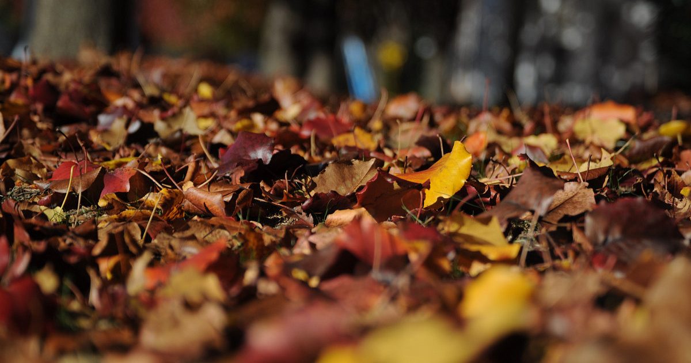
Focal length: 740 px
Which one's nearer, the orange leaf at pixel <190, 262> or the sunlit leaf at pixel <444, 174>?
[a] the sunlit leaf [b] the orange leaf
b
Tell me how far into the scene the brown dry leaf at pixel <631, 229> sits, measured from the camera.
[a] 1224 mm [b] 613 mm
b
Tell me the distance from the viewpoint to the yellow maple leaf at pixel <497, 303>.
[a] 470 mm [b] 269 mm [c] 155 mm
a
